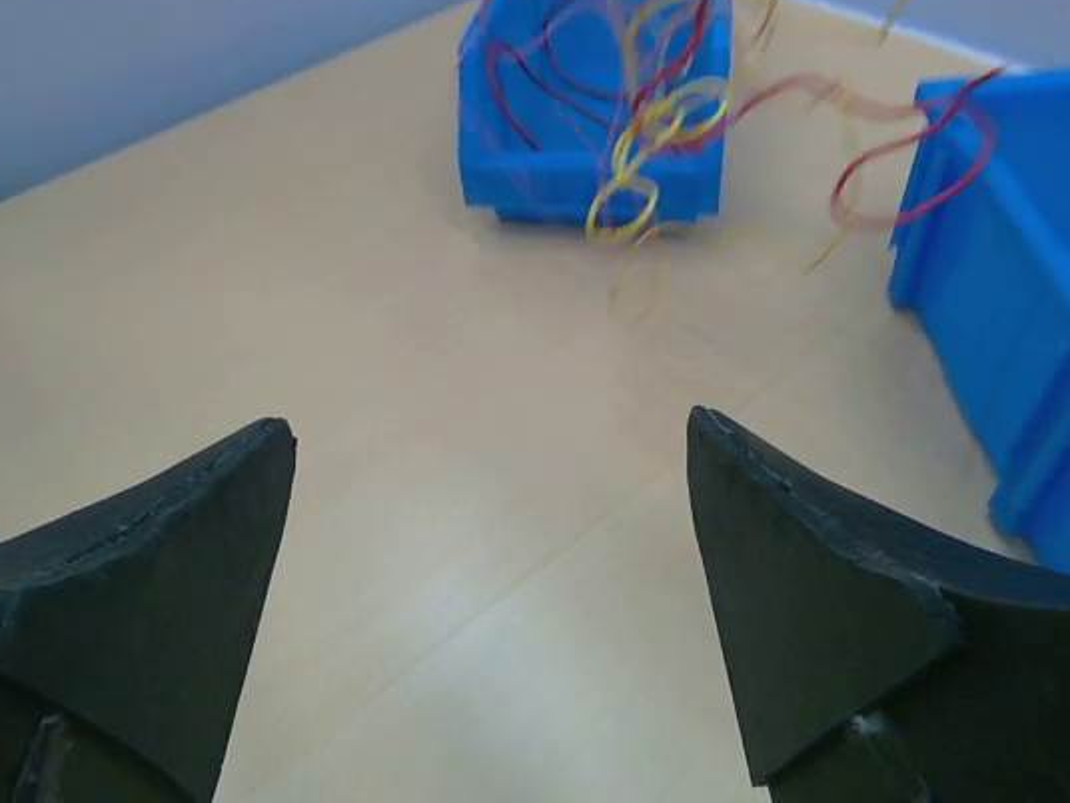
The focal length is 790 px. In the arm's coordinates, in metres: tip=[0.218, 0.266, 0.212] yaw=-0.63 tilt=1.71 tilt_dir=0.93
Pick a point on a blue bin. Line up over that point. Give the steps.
Blue bin: at (1023, 274)
Going straight down, the gripper lands at: (556, 784)
Gap right in the picture ≈ 0.196 m
Gap up in the picture ≈ 0.144 m
Picture right, in the arm's axes = (cos(yaw), sin(yaw)) = (cos(-0.63), sin(-0.63)) = (0.808, -0.589)
Picture up, in the arm's axes = (-sin(yaw), cos(yaw)) = (0.589, 0.808)
Move = gap right · picture right + gap up · picture up = 0.196 · (0.808, -0.589) + 0.144 · (0.589, 0.808) = (0.243, 0.001) m
New position = tip + move = (0.218, 0.266) + (0.243, 0.001) = (0.461, 0.267) m
Length of the move = √(0.243² + 0.001²) = 0.243 m
Lined up already (within 0.02 m)? 0.243 ≥ 0.02, so no
